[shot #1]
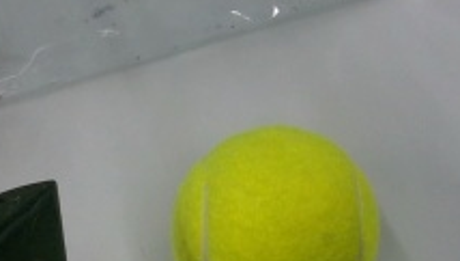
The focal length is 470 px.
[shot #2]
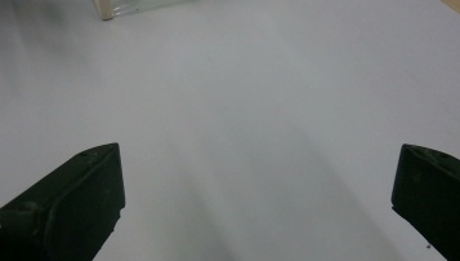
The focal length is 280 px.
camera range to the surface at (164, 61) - 25 centimetres
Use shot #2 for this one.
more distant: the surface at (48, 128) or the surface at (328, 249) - the surface at (48, 128)
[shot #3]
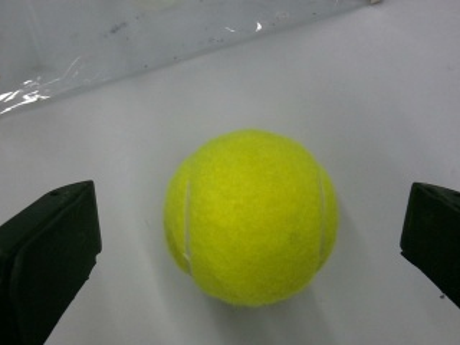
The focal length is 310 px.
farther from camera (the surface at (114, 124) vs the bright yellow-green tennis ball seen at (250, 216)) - the surface at (114, 124)
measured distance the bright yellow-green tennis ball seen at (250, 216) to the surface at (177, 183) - 3 centimetres
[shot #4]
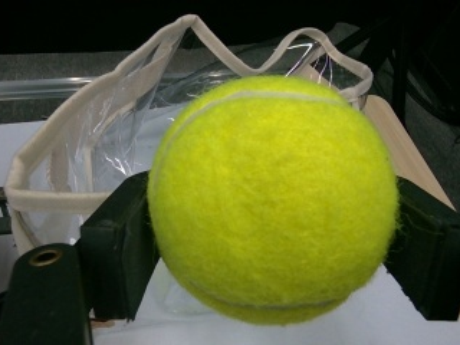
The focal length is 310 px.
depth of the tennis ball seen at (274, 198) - 6 centimetres
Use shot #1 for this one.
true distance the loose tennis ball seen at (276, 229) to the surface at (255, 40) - 13 centimetres
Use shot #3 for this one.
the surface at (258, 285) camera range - 10 centimetres
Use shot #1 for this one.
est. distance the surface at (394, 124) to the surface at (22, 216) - 17 centimetres
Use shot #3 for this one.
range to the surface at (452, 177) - 16 centimetres
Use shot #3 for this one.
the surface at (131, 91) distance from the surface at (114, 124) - 2 centimetres
